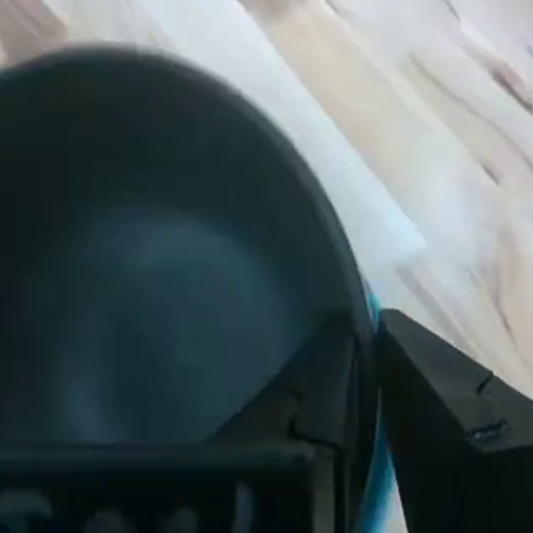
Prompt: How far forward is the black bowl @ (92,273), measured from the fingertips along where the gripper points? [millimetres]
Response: 52

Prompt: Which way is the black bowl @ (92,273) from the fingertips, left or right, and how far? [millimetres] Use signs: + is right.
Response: -76

